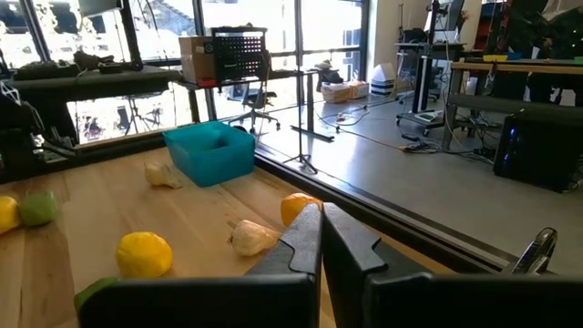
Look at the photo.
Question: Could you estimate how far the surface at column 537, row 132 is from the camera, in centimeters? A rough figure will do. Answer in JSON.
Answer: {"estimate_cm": 225}

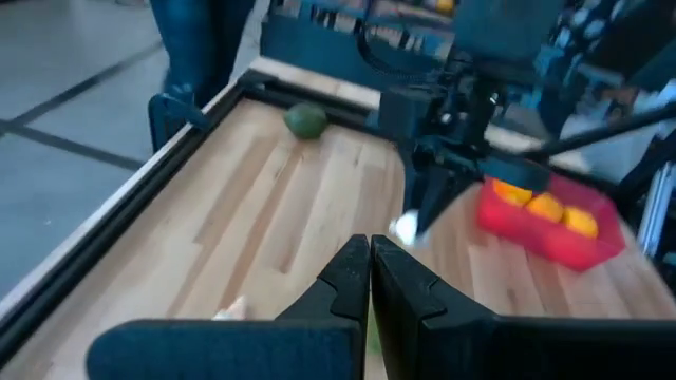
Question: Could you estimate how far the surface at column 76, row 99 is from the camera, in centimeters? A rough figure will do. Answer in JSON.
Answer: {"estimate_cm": 187}

